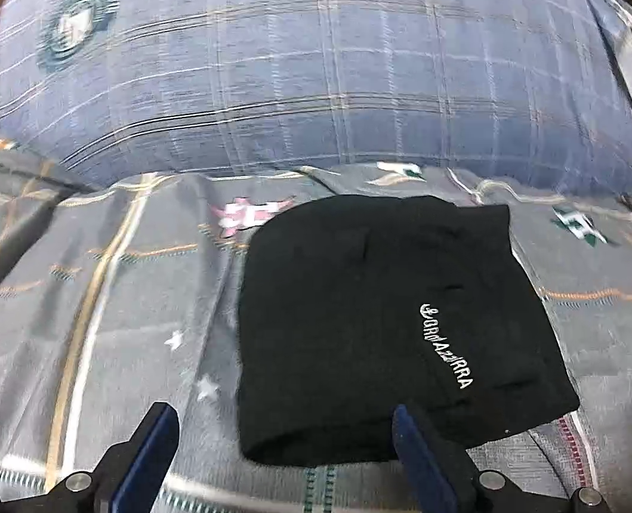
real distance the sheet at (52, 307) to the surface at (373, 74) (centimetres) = 47.3
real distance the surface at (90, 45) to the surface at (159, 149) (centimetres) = 22.4
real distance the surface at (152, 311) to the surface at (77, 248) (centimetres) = 15.7
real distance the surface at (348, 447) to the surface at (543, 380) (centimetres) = 13.4
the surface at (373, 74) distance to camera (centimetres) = 46.5
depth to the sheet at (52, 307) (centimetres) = 25.0
